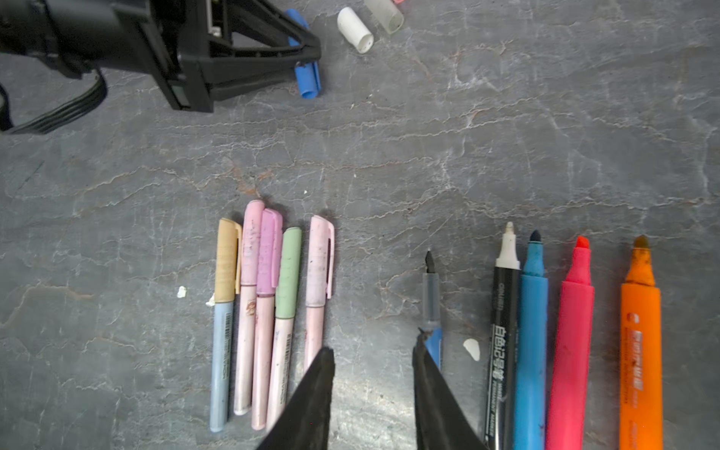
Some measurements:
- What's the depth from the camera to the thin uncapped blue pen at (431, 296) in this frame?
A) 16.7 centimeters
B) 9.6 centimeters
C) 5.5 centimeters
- A)
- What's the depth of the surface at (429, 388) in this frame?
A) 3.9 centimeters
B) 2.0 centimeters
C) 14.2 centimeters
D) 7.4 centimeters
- D)
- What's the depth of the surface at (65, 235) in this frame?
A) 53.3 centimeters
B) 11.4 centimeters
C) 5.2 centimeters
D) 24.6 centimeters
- D)
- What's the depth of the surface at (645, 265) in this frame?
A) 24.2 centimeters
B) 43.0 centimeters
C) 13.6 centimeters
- C)
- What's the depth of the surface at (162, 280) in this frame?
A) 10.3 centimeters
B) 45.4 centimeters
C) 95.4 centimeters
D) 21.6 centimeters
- D)
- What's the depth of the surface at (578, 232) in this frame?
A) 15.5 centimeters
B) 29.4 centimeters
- A)
